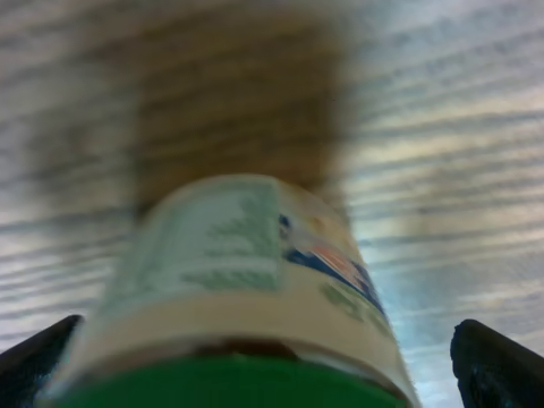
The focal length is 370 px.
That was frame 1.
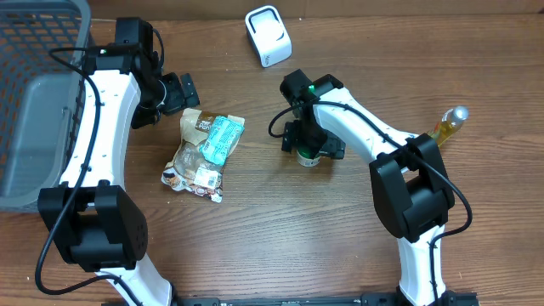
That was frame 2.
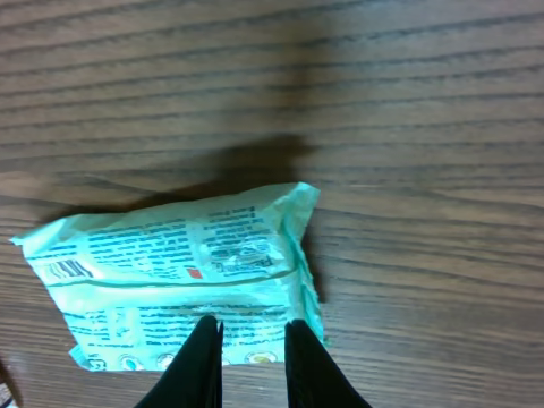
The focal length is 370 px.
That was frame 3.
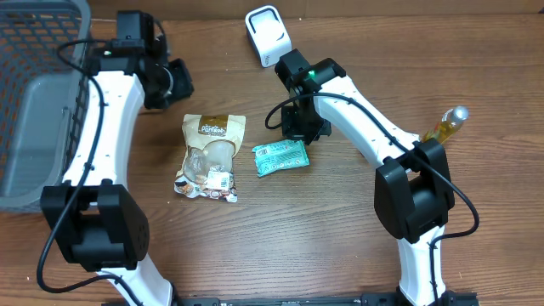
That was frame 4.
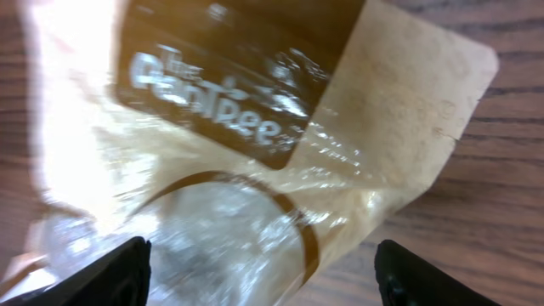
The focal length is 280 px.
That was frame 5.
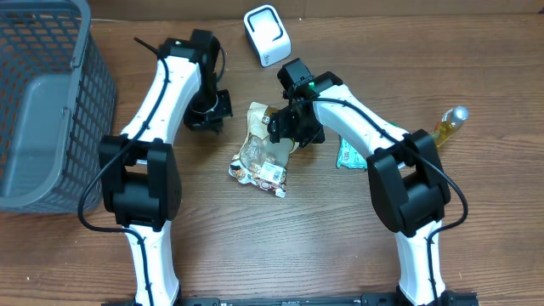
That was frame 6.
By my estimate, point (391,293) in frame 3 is 166 mm from the camera.
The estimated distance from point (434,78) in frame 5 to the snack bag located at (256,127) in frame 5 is 62 mm.
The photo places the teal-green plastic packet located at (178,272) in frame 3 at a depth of 137 mm.
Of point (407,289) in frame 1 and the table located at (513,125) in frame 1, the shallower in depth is the table located at (513,125) in frame 1.
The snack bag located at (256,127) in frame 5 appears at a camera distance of 101 mm.
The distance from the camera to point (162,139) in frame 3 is 145 mm.
